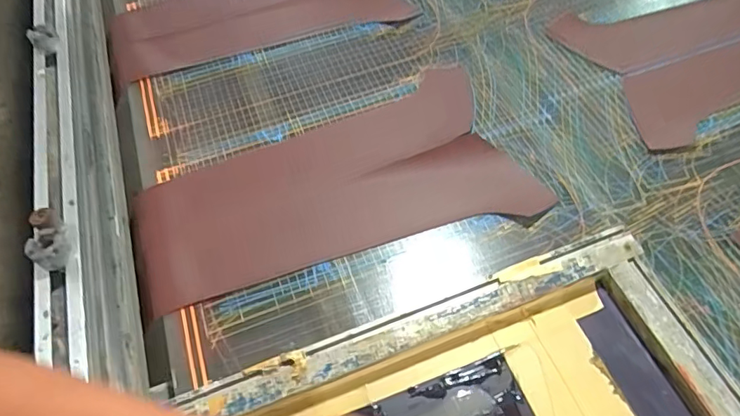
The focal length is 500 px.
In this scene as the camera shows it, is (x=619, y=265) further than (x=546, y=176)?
No

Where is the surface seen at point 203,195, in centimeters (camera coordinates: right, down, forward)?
(-20.8, -1.6, 62.3)

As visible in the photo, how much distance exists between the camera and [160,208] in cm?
61.2

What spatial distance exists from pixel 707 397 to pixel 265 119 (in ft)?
1.944

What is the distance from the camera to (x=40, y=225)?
0.542 metres

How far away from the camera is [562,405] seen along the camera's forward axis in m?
0.475

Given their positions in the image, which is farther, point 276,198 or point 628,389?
point 276,198

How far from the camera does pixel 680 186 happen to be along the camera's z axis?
61.9cm

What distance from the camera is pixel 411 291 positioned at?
1.798ft

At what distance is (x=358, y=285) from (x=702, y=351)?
0.343 m

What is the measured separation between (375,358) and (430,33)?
0.543 m

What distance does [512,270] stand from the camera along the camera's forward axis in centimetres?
53.3

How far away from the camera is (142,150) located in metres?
0.661

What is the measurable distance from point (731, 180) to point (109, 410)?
706mm

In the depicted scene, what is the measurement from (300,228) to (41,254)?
0.276m

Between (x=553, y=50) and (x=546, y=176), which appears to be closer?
(x=546, y=176)

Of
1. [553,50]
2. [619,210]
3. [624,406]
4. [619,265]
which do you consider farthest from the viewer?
[553,50]

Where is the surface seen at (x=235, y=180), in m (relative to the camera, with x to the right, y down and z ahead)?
(-0.171, -0.034, 0.637)

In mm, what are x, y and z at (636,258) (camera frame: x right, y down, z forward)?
(287, 55, 537)

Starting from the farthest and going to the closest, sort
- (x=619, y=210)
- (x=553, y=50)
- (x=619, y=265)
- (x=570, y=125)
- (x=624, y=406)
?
(x=553, y=50) → (x=570, y=125) → (x=619, y=210) → (x=619, y=265) → (x=624, y=406)

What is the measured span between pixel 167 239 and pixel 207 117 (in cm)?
18.6

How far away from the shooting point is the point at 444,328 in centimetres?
49.8

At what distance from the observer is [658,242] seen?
57.4 centimetres
